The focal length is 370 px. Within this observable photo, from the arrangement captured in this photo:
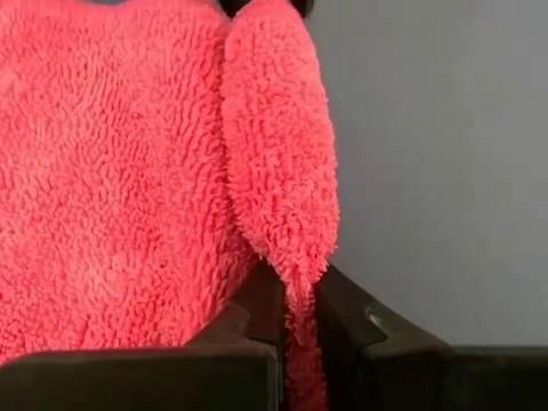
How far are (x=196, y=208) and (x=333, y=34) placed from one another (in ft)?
0.271

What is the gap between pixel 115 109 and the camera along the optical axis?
0.112 m

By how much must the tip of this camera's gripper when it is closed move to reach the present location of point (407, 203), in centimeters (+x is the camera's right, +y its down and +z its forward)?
(3.8, -2.1, 1.3)

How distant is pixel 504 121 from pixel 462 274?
0.062 metres

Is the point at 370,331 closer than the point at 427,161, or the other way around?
the point at 370,331

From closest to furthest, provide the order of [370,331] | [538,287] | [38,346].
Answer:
[370,331], [38,346], [538,287]

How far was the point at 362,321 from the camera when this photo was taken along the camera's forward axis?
0.219 feet

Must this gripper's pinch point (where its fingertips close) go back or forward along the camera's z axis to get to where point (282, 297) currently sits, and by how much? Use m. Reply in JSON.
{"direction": "back", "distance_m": 0.031}

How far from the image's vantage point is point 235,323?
66mm

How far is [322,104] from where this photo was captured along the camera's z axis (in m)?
0.104

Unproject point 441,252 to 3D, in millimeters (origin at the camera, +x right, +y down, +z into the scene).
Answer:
(54, 15, 120)

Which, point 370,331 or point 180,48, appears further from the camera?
point 180,48

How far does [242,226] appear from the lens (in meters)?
0.099

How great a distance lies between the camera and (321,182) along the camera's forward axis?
0.097 m

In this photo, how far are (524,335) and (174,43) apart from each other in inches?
5.66

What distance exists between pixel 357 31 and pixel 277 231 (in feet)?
0.290

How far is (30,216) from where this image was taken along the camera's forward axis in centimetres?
10.1

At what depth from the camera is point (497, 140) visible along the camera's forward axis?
0.136 m

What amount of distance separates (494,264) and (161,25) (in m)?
0.133

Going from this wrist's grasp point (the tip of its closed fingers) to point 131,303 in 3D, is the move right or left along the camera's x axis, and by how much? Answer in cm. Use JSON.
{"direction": "left", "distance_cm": 4.4}

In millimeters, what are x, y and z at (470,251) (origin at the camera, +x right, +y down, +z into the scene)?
(64, 15, 123)

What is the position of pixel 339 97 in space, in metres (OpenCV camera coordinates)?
(0.022, -0.037, 0.128)

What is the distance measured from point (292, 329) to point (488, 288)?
7.4 cm

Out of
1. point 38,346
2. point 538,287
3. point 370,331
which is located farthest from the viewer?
point 538,287

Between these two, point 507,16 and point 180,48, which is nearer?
point 180,48

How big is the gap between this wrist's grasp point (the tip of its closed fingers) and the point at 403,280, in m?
0.035

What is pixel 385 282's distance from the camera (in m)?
0.114
